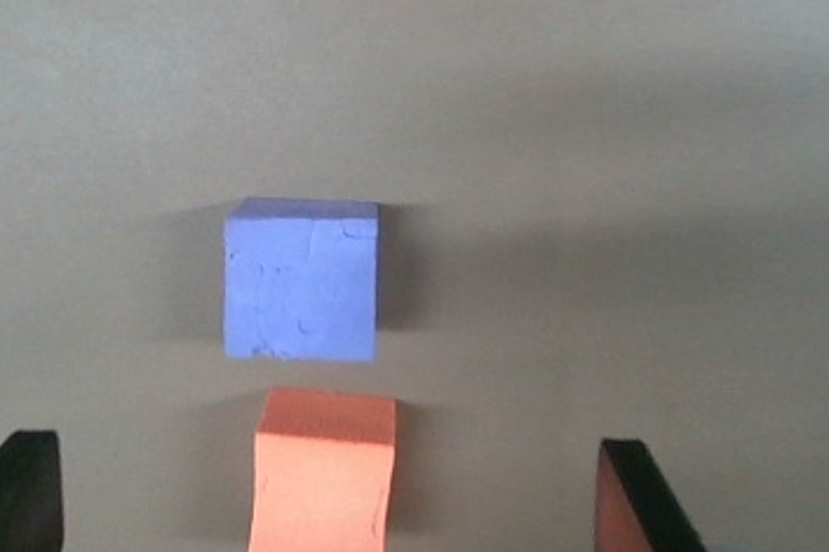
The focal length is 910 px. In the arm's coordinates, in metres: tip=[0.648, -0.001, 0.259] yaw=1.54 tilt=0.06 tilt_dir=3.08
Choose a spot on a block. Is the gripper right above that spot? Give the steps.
Block: pixel (299, 254)
Where the gripper would land: (363, 284)
Gap right in the picture ≈ -0.025 m
Gap up in the picture ≈ 0.012 m
Picture right, in the arm's axes = (cos(yaw), sin(yaw)) = (cos(1.54), sin(1.54)) = (0.031, 1.000)
Picture up, in the arm's axes = (-sin(yaw), cos(yaw)) = (-1.000, 0.031)
Move = gap right × picture right + gap up × picture up = -0.025 × (0.031, 1.000) + 0.012 × (-1.000, 0.031) = (-0.013, -0.025) m
New position = tip + move = (0.648, -0.001) + (-0.013, -0.025) = (0.635, -0.026) m
Distance to move = √((-0.013)² + (-0.025)²) = 0.028 m
Lined up (within 0.02 m)? 0.028 ≥ 0.02, so no
